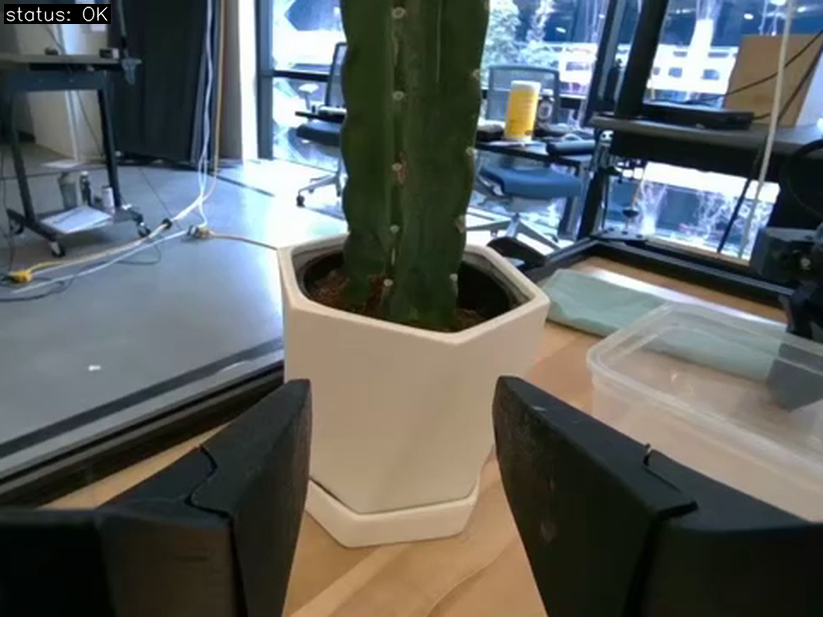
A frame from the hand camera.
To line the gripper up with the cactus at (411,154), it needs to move 1.9 cm right.
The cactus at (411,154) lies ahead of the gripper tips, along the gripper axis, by 15.6 cm.
